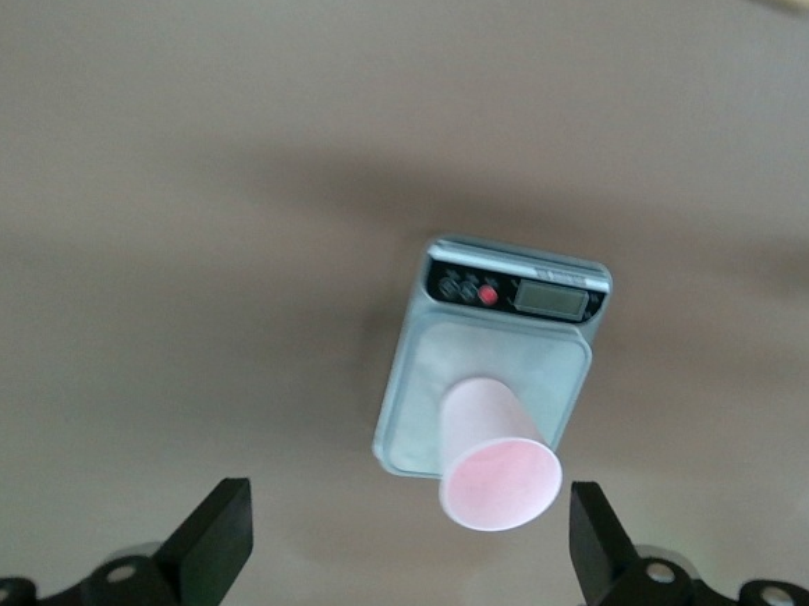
am I lined up on the pink cup at (503,477) to within 0.034 m
=> No
Determine whether the scale at (508,314) is within 0.58 m of the end-effector fingertips.
=> Yes
How far does the hand have to reach forward to get level with the pink cup at (503,477) in metres? A rough figure will do. Number only.
=> 0.16
